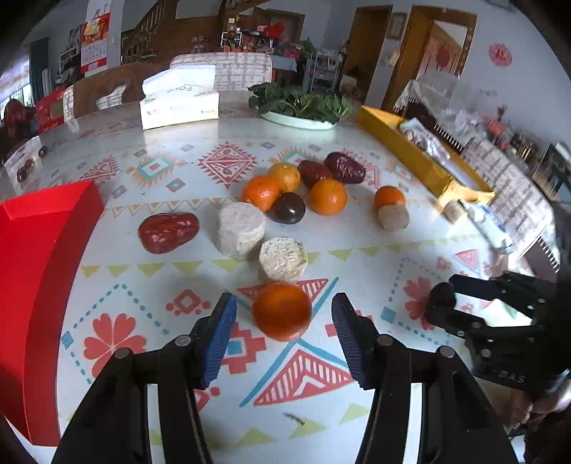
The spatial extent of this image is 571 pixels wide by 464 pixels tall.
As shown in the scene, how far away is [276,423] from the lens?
9.1 cm

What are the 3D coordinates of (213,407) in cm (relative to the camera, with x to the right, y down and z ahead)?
(-4.0, 9.3, 9.2)

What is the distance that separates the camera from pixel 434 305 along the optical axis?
0.137 metres

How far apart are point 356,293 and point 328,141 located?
0.270 metres

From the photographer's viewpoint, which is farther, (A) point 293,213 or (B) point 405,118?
(B) point 405,118

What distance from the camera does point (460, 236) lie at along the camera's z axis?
234 millimetres

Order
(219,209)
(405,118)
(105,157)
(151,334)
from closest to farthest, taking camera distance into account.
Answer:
(151,334)
(219,209)
(105,157)
(405,118)

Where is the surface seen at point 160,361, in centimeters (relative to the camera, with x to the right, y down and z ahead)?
(-4.4, 4.3, 6.0)

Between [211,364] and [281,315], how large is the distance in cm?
4.9

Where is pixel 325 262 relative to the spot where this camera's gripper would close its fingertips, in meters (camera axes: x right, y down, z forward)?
(0.033, -0.017, 0.041)

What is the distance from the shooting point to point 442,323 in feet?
0.416

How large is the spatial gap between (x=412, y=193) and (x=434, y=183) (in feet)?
0.195

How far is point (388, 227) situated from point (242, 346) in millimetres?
171

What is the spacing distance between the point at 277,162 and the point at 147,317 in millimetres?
219

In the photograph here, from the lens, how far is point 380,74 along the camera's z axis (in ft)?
6.850

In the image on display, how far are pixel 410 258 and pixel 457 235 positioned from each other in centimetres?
12.8

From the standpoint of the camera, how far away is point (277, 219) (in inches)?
7.14

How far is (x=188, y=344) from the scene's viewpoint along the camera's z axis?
72 mm

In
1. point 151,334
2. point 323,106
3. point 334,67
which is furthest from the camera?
point 334,67

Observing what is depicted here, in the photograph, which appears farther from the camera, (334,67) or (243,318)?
(334,67)

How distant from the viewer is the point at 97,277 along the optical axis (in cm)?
12.4

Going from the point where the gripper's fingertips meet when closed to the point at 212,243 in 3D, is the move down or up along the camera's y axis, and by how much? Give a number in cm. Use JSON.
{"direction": "up", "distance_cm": 3.2}

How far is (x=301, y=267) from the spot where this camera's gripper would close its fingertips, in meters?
0.022

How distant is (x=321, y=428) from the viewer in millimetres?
91

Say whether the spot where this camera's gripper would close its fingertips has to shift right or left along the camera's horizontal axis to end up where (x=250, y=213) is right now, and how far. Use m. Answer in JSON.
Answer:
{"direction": "left", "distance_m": 0.023}

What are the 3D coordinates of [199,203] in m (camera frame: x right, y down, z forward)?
(-0.079, -0.034, 0.192)

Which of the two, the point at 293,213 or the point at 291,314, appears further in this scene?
the point at 293,213
